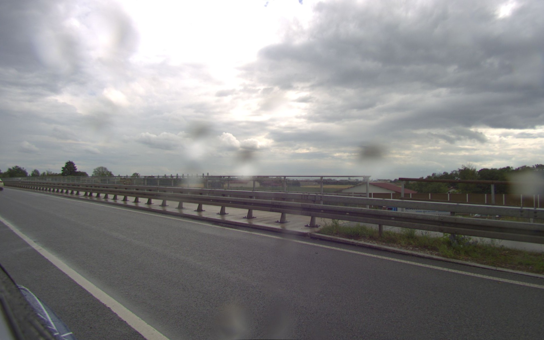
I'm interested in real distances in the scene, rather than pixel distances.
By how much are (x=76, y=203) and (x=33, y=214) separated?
15.8 ft

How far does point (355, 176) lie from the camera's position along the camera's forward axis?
9.92m

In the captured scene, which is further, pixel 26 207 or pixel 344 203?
pixel 26 207

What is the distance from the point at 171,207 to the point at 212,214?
12.1 ft

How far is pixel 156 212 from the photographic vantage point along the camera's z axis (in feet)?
36.5

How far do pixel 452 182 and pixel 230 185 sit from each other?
31.3 feet

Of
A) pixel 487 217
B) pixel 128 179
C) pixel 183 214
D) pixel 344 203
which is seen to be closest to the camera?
pixel 487 217

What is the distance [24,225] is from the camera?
8.46 metres

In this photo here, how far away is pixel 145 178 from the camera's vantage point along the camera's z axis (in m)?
20.3

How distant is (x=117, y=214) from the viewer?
1096 cm

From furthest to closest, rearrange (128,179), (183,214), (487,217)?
(128,179), (183,214), (487,217)

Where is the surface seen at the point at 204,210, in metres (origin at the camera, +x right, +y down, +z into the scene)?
(-2.47, 1.56, 10.98)

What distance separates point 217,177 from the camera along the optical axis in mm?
14991

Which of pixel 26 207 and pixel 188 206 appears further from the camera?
pixel 26 207

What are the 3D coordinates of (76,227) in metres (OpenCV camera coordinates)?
(-5.38, 1.60, 7.94)

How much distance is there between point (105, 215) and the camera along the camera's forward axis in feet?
34.1

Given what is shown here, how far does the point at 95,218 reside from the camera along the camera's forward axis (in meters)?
9.79

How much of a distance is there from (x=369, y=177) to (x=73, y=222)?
969 centimetres

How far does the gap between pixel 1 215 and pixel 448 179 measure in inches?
613

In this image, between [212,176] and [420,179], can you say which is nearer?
[420,179]

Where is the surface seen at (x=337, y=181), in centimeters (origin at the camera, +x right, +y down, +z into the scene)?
(259, 45, 1045)

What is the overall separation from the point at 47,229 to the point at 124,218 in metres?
2.31

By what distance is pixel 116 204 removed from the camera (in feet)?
45.1
